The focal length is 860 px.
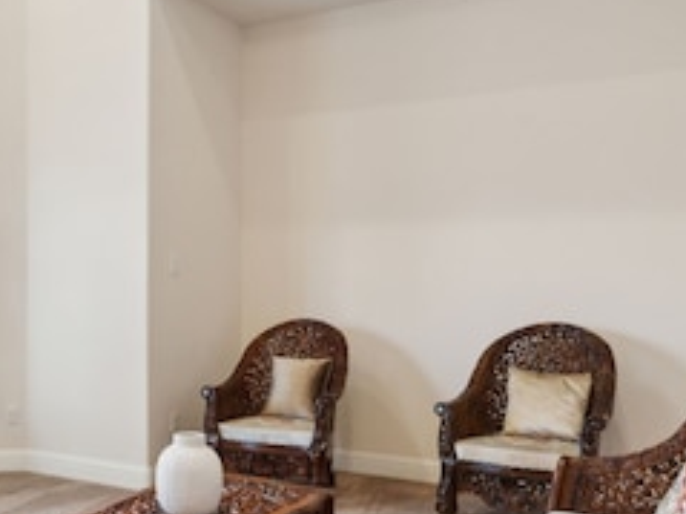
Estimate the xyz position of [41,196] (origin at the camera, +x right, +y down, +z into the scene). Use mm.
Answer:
(-1906, -390, 5203)

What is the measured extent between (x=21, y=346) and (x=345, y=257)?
7.11ft

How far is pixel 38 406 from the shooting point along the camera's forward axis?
5.17m

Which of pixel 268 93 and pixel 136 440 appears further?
pixel 268 93

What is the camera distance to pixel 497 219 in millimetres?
5423

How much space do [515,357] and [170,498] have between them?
9.44 ft

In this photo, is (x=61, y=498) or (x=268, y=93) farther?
(x=268, y=93)

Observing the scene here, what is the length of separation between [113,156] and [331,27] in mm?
1708

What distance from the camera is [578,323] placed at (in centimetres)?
526

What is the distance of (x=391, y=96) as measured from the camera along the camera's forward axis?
18.5 feet

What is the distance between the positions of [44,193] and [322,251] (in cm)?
184

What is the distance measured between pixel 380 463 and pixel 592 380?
139cm

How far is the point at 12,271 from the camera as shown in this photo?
5.18m

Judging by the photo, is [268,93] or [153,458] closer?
[153,458]

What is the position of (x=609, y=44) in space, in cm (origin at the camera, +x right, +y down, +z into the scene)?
(137, -114, 526)

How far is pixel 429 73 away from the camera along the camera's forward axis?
556 centimetres

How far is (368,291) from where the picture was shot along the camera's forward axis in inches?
222

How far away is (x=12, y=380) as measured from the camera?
5159 mm

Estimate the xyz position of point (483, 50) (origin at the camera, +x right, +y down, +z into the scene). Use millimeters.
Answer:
(759, -1201, 5474)

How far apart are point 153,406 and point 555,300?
7.75ft

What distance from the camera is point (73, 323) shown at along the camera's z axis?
510 centimetres
